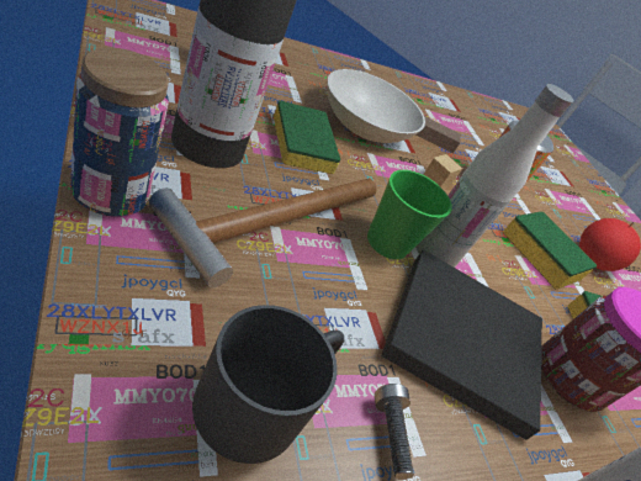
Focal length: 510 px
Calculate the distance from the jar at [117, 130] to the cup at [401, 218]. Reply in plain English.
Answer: My estimate is 29.4 cm.
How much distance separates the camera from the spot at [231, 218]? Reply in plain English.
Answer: The camera is 50.6 cm from the spot at [231, 218].
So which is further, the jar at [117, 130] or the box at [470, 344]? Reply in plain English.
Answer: the box
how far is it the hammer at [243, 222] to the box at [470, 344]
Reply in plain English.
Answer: About 26.1 cm apart.
